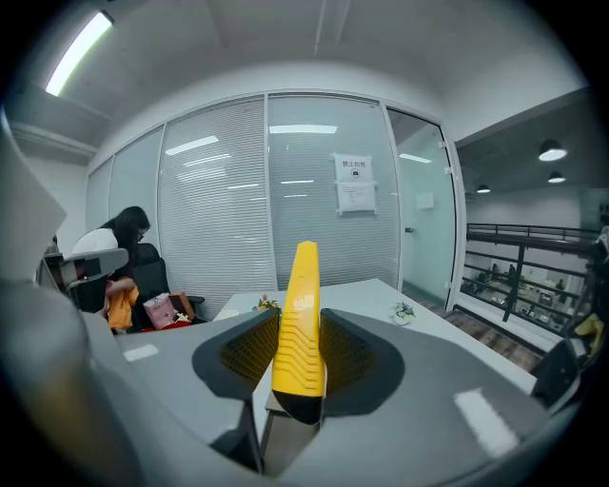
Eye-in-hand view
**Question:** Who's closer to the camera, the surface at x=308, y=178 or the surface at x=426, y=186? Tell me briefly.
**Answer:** The surface at x=308, y=178 sits closer.

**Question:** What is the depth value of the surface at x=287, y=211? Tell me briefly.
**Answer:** That's 1044 mm.

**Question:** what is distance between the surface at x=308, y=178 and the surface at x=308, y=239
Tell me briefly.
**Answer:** 457 mm

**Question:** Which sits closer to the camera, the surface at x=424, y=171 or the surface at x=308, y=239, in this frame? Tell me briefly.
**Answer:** That would be the surface at x=308, y=239.

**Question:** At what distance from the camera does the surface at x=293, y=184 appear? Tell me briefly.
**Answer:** About 1026 mm.

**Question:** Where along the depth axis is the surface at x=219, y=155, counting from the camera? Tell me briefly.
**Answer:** Close to 964 mm.

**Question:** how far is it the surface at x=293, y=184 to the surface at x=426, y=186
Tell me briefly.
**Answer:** approx 1724 mm

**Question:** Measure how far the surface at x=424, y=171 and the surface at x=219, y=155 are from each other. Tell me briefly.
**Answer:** Just about 2272 mm.

